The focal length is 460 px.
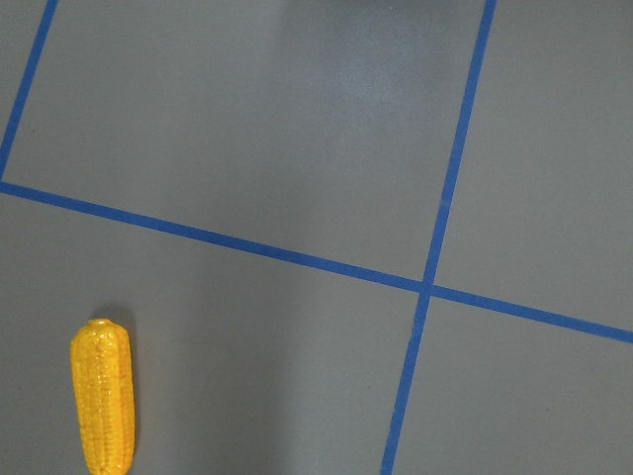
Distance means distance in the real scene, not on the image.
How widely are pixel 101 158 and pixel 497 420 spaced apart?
1.414ft

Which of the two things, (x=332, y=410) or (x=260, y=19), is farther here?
(x=260, y=19)

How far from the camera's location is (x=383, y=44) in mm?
433

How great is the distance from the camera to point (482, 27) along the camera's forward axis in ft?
1.43

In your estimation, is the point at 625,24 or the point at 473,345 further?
the point at 625,24

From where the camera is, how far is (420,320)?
414 millimetres

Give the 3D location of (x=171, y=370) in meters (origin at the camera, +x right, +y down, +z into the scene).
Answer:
(-0.129, 0.120, 0.406)

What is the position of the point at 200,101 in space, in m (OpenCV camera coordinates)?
(-0.109, -0.125, 0.425)

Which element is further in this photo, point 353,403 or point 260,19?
point 260,19

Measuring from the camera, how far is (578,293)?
1.373 ft

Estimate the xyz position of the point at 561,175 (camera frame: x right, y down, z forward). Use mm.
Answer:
(229, -56, 427)

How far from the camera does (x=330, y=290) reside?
0.41 metres

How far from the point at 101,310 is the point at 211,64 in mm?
247

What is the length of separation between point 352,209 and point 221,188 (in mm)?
122

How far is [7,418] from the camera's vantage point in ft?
1.31

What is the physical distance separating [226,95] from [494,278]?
0.30 metres

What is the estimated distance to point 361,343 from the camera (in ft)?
1.35

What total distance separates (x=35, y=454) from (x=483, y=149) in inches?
19.19

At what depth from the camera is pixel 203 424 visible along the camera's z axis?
40.3 cm

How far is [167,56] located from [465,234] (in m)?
0.32

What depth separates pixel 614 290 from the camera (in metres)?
0.42
